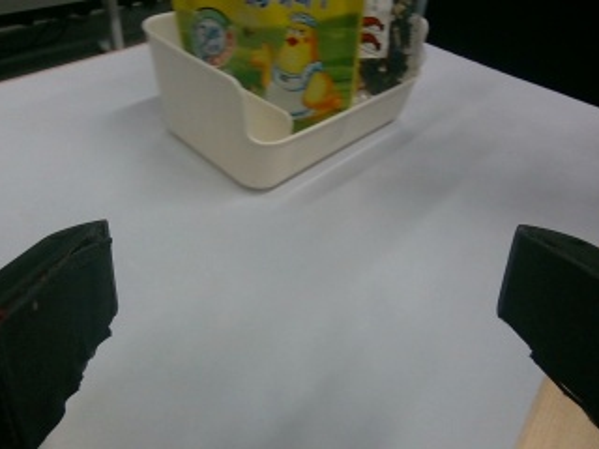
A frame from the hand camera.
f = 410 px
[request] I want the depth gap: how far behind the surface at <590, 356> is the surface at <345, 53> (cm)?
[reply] 22.2 centimetres behind.
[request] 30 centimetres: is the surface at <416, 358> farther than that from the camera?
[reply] no
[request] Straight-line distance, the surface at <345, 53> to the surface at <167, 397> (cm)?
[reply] Close to 25.0 centimetres.
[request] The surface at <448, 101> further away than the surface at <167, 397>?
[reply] yes
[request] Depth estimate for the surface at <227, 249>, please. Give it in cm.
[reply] The depth is 27.1 centimetres.
